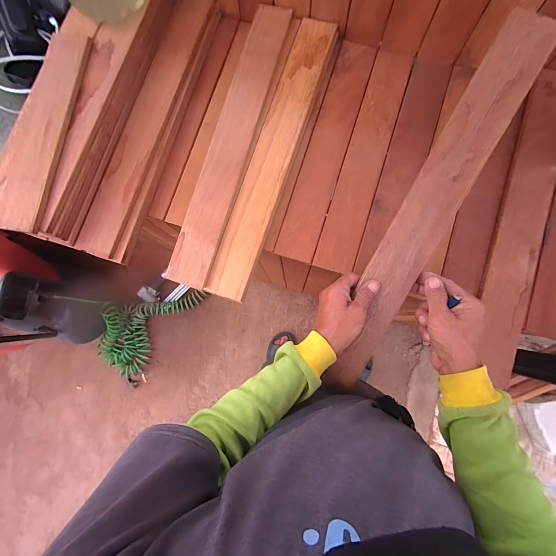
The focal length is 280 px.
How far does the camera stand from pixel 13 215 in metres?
0.408

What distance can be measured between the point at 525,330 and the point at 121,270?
4.515 ft

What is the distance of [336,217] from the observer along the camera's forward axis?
48.2 centimetres

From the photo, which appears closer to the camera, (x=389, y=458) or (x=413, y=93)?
(x=389, y=458)

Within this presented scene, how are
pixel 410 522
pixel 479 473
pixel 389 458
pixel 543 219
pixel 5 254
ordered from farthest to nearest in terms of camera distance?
pixel 5 254 > pixel 543 219 > pixel 479 473 > pixel 389 458 > pixel 410 522

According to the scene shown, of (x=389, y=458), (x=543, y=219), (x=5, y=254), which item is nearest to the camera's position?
(x=389, y=458)

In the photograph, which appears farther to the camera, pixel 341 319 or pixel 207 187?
pixel 207 187

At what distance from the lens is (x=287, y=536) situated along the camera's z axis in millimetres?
170

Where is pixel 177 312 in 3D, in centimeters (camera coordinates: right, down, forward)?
(-46.4, 15.7, 129.7)

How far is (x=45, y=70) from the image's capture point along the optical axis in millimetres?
440

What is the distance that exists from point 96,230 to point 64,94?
211 millimetres

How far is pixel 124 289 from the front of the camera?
4.211 ft

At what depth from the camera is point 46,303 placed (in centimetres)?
98.0

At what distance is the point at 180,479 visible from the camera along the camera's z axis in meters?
0.252

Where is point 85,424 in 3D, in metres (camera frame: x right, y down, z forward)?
(-0.900, 0.683, 1.301)

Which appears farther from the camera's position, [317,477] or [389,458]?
[389,458]

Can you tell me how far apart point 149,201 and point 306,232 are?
279 mm

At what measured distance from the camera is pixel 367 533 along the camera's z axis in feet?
0.605

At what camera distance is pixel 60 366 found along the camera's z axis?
132.1 cm

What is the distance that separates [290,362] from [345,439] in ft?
0.350

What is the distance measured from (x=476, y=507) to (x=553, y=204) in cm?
45.4

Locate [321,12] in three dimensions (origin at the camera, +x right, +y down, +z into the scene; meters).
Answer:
(0.075, -0.463, 0.499)

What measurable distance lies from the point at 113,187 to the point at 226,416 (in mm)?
410
